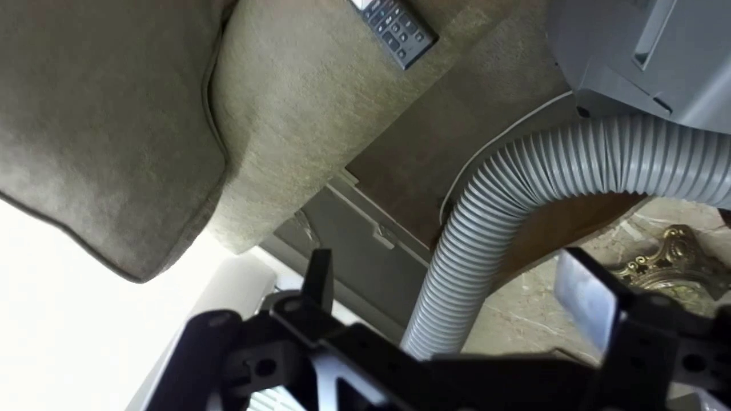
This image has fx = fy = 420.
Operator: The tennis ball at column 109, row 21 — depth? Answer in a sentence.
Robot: There isn't a tennis ball in this view.
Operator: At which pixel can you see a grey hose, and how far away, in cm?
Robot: column 474, row 256, 80.1 centimetres
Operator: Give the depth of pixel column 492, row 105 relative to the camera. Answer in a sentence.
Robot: Pixel column 492, row 105 sits about 121.6 centimetres away.
